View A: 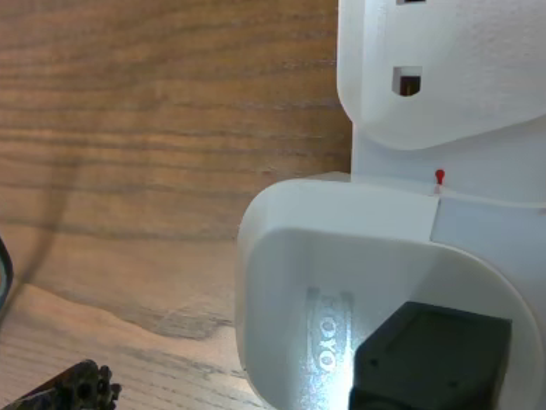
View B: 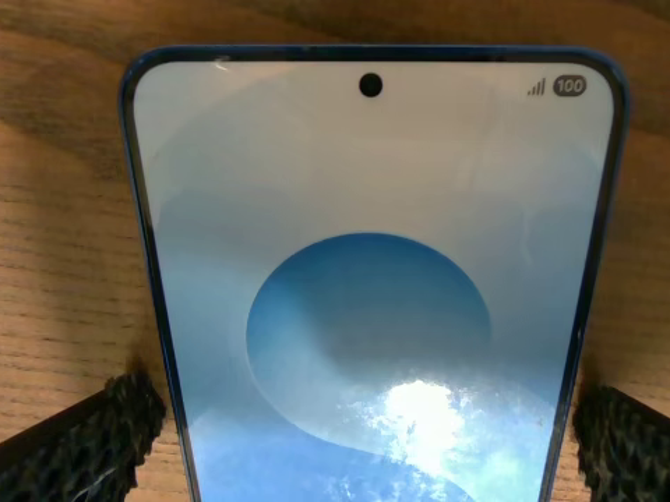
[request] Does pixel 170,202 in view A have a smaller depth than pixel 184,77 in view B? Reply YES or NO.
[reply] NO
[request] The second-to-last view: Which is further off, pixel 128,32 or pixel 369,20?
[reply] pixel 128,32
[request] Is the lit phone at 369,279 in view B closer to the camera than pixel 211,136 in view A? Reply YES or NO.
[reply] YES
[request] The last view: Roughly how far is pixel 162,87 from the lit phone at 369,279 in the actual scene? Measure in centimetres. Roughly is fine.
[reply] ~4 centimetres
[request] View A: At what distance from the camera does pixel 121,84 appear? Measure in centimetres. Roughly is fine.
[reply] ~17 centimetres
